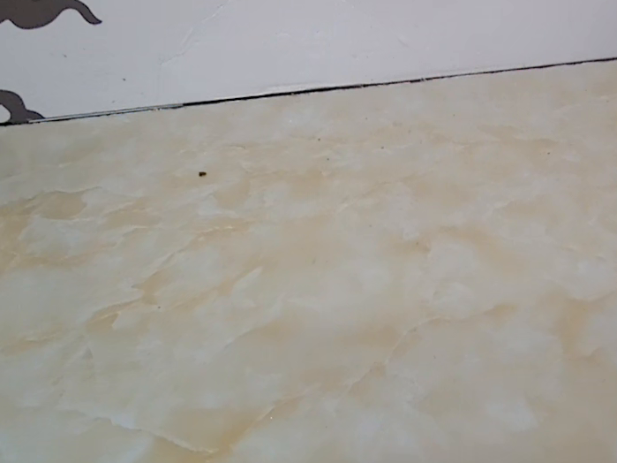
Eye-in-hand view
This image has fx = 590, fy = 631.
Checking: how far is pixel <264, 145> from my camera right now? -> Somewhere near 39.0 centimetres.
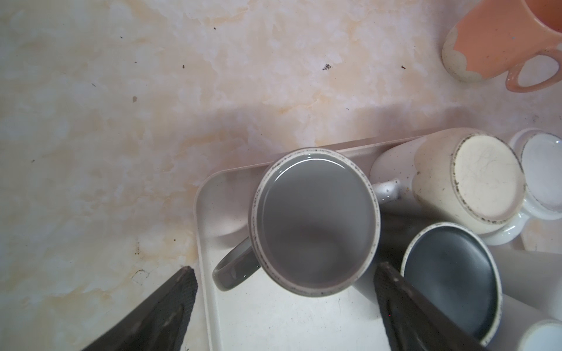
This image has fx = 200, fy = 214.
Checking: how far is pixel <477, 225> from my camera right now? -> Somewhere near 15.0 centimetres.
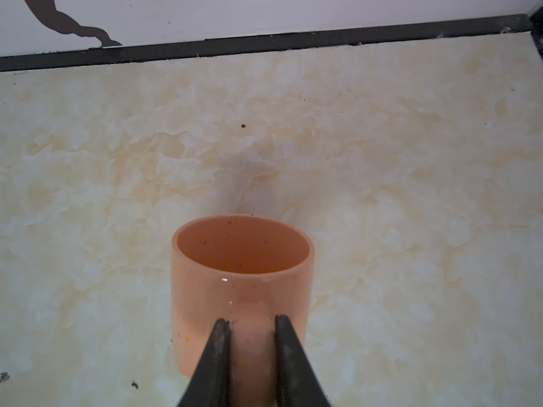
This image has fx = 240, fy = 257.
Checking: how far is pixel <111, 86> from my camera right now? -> Somewhere near 25.2 centimetres.
